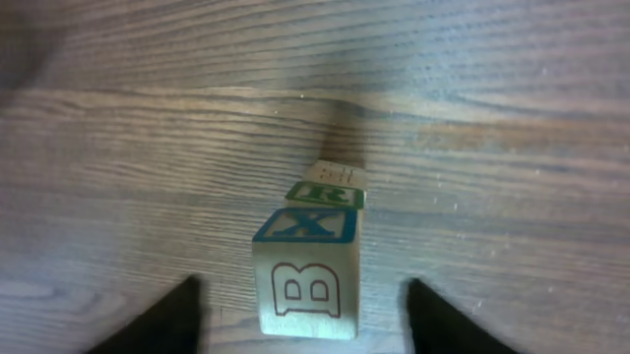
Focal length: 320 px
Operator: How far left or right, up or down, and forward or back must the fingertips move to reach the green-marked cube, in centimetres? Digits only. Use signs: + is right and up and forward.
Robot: +0.6, +1.0, +4.5
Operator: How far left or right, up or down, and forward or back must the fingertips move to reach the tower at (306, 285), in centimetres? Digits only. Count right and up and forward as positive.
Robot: -0.1, +0.6, -0.3
